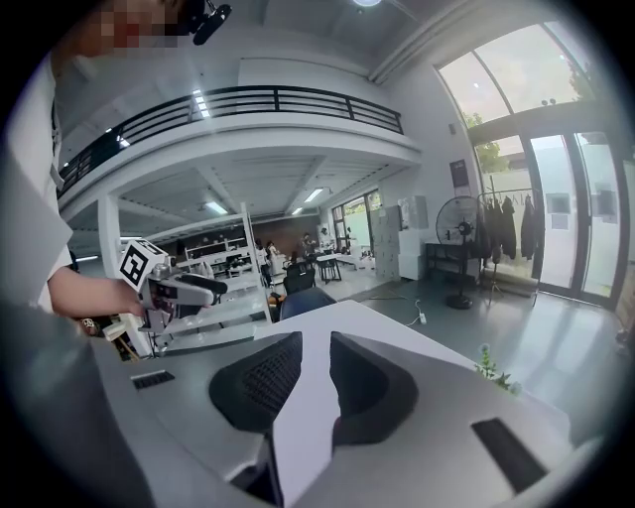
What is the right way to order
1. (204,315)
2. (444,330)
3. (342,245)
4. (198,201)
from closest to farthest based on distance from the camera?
(444,330)
(204,315)
(198,201)
(342,245)

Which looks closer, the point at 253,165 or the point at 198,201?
the point at 253,165

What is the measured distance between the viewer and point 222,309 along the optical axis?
1948mm

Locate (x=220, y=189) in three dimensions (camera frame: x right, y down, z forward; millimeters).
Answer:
(-2073, -1498, 2711)

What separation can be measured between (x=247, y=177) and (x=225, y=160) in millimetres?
1312

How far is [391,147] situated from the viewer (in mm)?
2153

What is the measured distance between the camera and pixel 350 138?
1887 mm

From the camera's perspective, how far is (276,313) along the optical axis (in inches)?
90.08

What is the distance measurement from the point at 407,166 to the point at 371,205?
6.055ft

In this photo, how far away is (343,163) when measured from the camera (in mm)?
2926

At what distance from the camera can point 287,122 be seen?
1.494 m

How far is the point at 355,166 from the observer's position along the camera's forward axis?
3155mm

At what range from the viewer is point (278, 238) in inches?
209.64

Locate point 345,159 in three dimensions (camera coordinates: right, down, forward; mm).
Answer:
(598, -2077, 2750)

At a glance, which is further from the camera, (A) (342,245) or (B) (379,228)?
(A) (342,245)

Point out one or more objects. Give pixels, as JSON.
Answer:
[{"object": "small potted plant", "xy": [491, 367]}]

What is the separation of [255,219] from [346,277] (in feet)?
12.152

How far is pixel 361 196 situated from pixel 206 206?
14.773 feet
